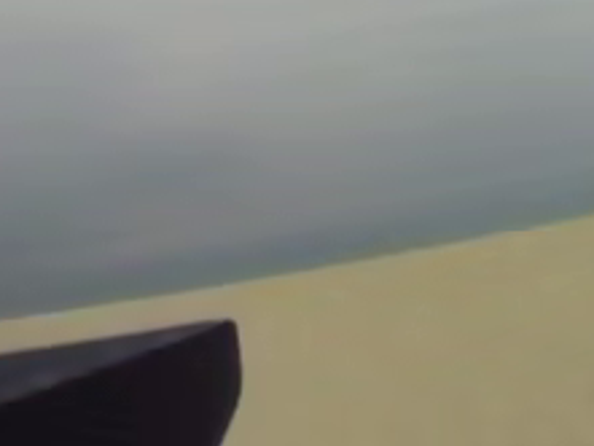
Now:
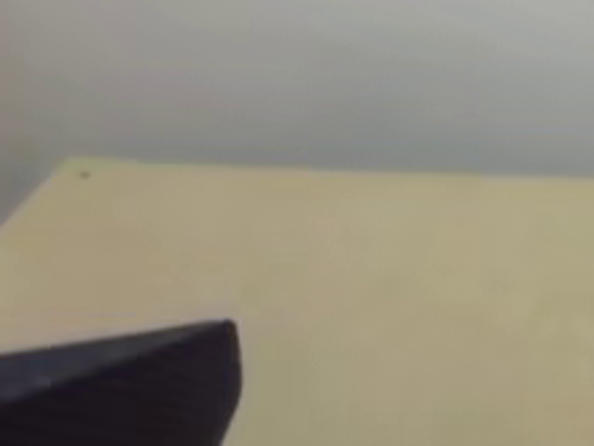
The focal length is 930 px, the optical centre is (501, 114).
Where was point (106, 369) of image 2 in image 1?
on the gripper
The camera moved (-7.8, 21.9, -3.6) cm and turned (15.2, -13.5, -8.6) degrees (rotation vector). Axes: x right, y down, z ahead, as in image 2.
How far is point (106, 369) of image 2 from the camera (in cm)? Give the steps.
In image 1: it moves with the camera, so can't triangulate
Depth by eye ≈ 7.5 cm
